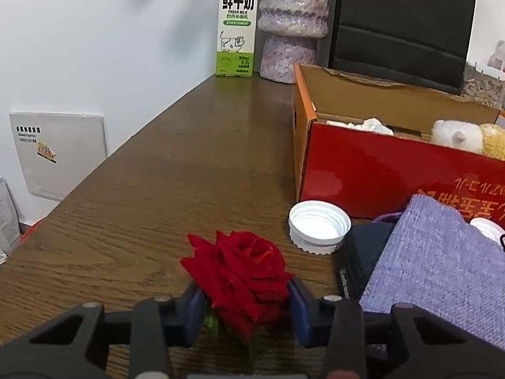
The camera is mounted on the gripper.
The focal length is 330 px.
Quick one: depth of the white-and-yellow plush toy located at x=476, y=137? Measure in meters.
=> 0.320 m from the camera.
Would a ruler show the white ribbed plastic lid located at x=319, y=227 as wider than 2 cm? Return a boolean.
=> True
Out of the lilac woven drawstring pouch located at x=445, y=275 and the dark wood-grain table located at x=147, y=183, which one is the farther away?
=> The dark wood-grain table is further away.
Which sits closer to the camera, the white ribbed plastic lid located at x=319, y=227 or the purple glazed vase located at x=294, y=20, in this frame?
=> The white ribbed plastic lid, I think.
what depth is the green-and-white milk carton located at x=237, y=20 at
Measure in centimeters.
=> About 54.5 cm.
